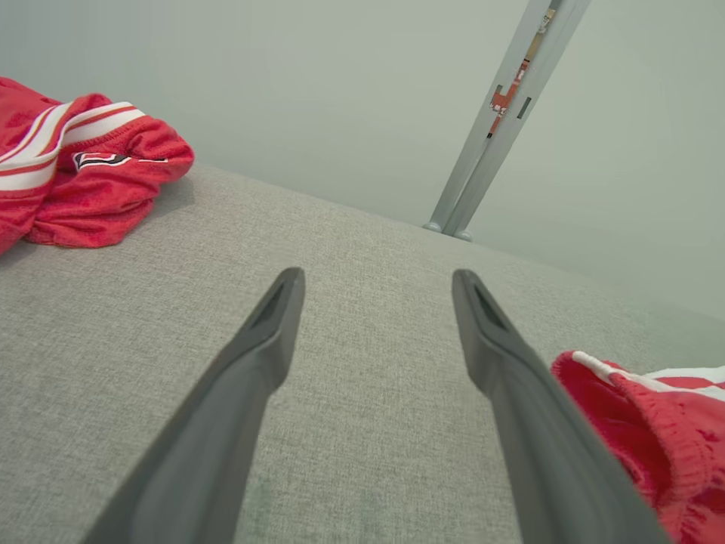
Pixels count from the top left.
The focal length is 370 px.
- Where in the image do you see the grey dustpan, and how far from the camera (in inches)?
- can't see any grey dustpan
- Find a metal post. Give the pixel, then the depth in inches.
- x=504, y=113, 23.3 inches
